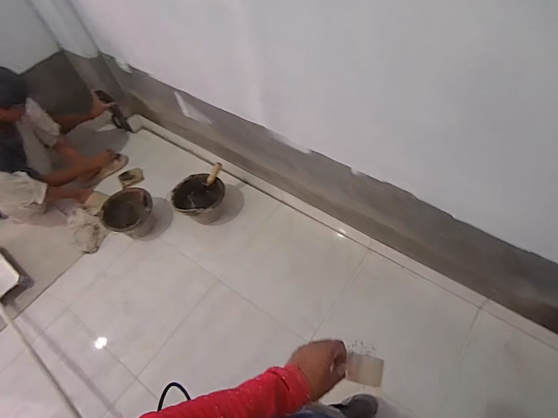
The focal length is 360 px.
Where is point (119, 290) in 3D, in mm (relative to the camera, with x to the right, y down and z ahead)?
(-736, 376, 1693)

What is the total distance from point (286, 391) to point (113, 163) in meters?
1.822

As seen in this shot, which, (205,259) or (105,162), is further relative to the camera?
(105,162)

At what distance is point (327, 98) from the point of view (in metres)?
1.142

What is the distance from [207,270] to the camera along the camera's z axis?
65.55 inches

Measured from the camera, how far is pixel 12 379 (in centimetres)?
151.4

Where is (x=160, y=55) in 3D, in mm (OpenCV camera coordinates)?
(-535, -700, 1660)

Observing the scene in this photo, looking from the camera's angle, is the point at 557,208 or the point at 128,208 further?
the point at 128,208

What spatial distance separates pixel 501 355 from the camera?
1.365 metres

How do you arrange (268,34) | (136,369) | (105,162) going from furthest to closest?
(105,162) > (136,369) > (268,34)

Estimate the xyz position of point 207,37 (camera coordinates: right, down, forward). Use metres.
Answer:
(-0.266, -0.647, 1.363)

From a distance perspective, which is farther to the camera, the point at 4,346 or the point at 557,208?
the point at 4,346

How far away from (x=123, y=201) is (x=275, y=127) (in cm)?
84.8

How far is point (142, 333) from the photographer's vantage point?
1552 millimetres

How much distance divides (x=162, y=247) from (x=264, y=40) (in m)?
1.096

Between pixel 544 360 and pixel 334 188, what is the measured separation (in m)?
1.031

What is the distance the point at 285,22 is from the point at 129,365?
1385mm

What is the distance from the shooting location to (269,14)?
3.528 ft

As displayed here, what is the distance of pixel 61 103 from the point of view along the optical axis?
1853 mm

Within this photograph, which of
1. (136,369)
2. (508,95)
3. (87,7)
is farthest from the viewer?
(87,7)

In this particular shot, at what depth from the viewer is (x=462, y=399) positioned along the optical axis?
1342mm

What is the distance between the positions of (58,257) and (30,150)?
1.769 feet

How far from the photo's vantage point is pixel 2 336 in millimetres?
1571
